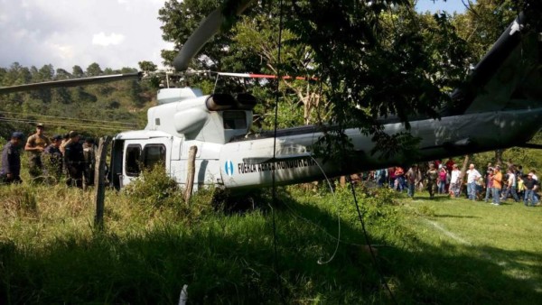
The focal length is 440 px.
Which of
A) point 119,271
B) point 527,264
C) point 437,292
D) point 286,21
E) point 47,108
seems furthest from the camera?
point 47,108

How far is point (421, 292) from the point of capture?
5.58 meters

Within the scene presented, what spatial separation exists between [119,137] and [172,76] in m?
1.69

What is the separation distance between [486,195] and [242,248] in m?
16.0

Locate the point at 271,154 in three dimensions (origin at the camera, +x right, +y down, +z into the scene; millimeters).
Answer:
(6, 31, 6070)

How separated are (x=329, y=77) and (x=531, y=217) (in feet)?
42.8

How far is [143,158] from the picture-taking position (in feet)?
26.1

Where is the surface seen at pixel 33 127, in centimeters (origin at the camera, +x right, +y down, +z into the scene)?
(-2683, -281, 4928)

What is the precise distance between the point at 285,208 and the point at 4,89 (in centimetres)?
481

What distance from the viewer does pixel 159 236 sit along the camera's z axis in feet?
16.2

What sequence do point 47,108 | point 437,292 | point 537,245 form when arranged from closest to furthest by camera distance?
1. point 437,292
2. point 537,245
3. point 47,108

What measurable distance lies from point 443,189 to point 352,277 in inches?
663

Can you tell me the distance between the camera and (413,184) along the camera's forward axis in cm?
1736

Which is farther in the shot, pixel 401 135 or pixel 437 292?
pixel 437 292

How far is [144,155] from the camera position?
313 inches

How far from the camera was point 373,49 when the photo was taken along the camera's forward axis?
9.65 feet

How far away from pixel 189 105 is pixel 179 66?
6.74 ft

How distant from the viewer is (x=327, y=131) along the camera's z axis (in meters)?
3.23

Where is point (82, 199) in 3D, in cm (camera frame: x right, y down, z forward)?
(-293, 74, 677)

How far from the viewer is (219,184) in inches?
269

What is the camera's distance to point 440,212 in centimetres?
1309

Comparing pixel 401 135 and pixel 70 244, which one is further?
pixel 70 244

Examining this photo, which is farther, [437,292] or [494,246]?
[494,246]
